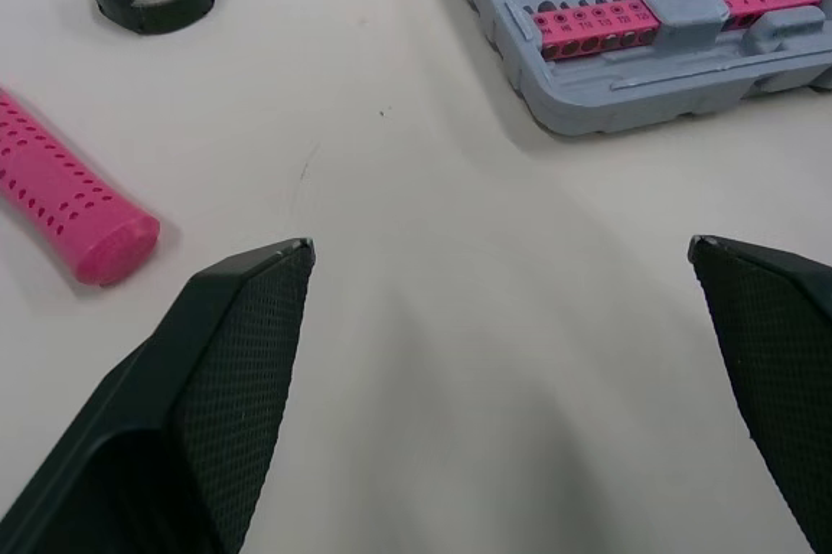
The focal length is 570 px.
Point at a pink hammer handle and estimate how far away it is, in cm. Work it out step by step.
Pixel: (101, 235)
Edges: (32, 222), (83, 163)
Apparent size = sqrt((83 - 32)**2 + (222 - 163)**2) = 78 px
True size ~ 1.9 cm
Distance = focal length * true size / apparent size = 570 * 1.9 / 78 = 13.9 cm
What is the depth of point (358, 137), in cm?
17.8
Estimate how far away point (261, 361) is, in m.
0.077
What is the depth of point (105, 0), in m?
0.195
